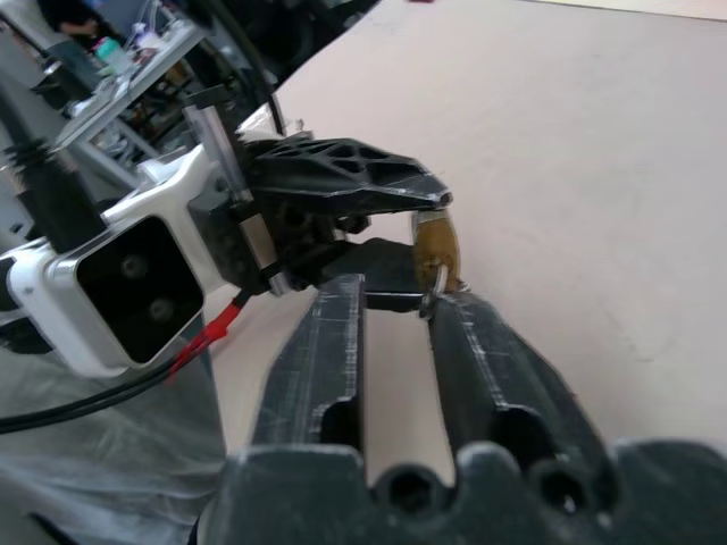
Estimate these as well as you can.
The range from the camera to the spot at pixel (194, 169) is 16 centimetres.
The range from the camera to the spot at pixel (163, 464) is 67 centimetres.
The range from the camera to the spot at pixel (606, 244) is 22 centimetres.
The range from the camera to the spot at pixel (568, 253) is 23 centimetres.
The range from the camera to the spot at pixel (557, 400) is 7 centimetres.
